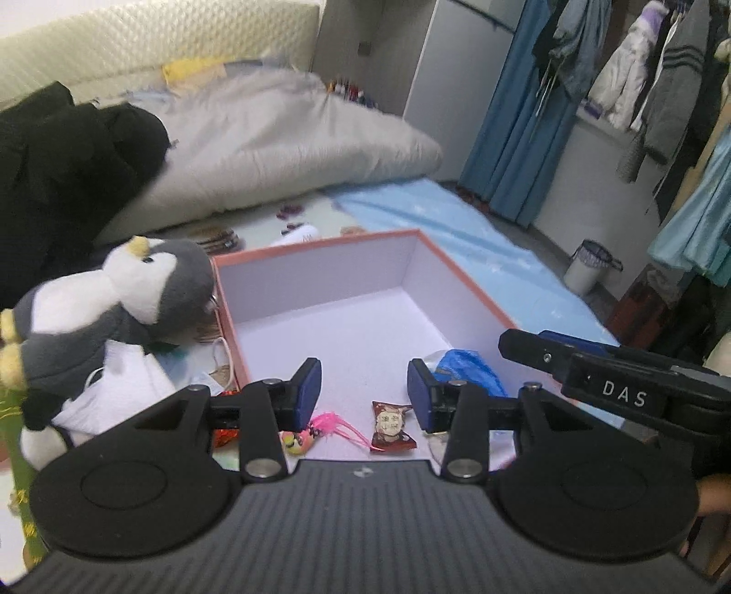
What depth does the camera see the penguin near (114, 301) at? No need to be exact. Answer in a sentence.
It's about 318mm away.
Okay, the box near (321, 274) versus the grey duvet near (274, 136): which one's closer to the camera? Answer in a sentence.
The box is in front.
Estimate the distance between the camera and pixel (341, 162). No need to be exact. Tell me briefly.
Roughly 726mm.
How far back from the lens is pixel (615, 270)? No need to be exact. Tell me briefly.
Maybe 1738mm.
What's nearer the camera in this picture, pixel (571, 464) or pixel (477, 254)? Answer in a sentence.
Pretty sure it's pixel (571, 464).
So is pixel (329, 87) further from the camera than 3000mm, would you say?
No.
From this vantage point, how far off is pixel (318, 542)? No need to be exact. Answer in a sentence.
I'd say 42mm.
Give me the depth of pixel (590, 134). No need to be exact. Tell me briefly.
Roughly 1652mm from the viewpoint.
